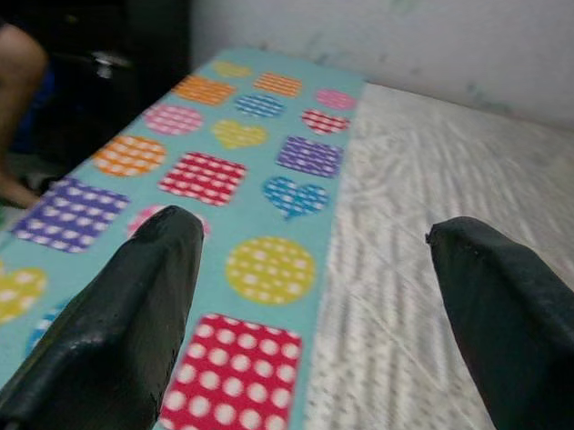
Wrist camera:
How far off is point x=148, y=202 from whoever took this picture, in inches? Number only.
24.7
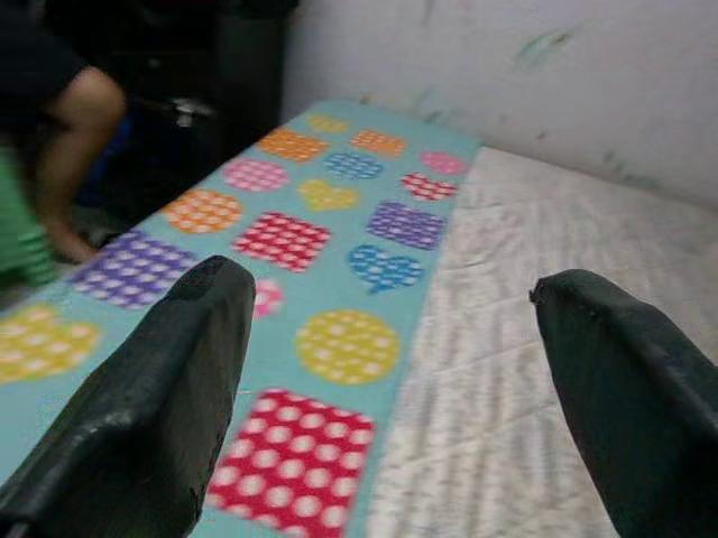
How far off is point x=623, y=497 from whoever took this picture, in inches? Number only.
2.8
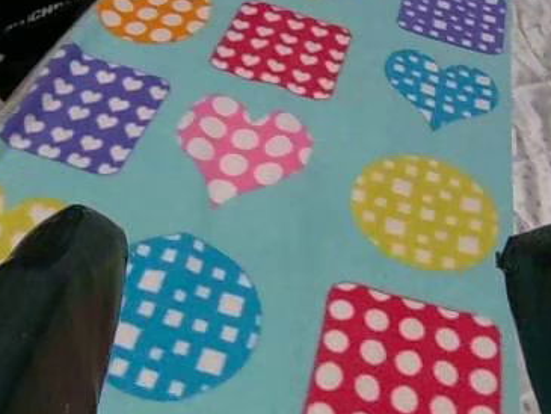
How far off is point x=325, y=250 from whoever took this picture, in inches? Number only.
19.8
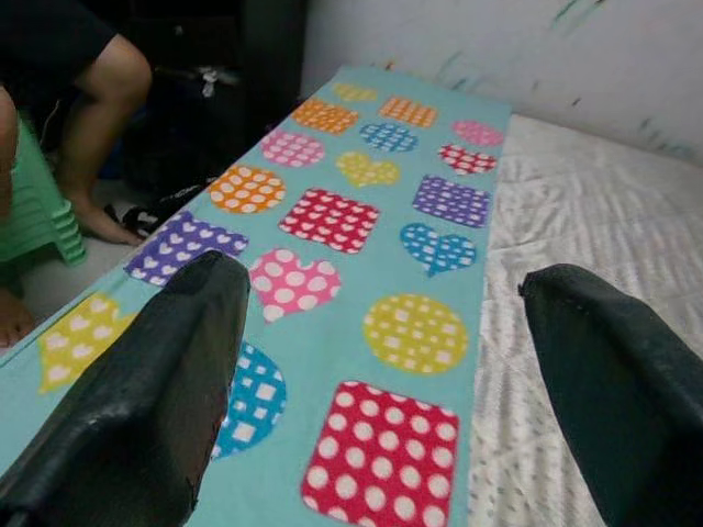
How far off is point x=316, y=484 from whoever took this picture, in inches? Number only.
15.9
